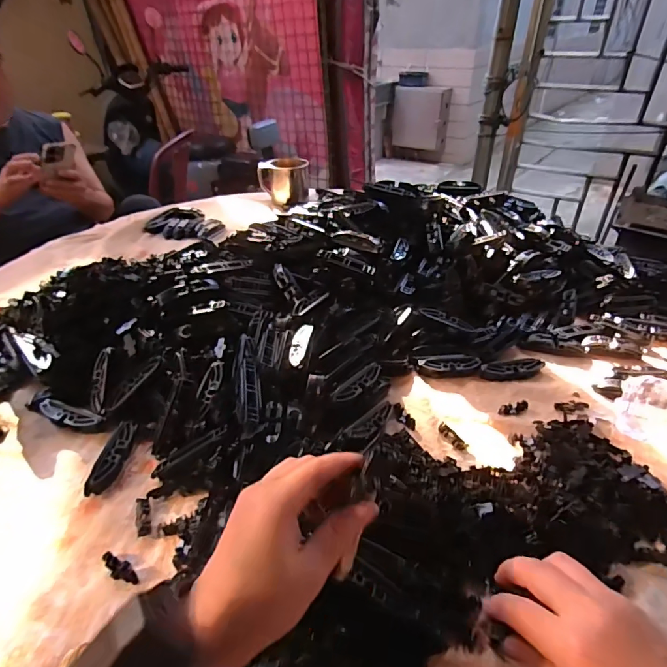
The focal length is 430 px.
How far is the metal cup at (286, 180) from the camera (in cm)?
101.5
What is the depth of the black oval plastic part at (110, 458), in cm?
40.0
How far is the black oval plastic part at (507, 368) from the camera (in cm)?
50.6
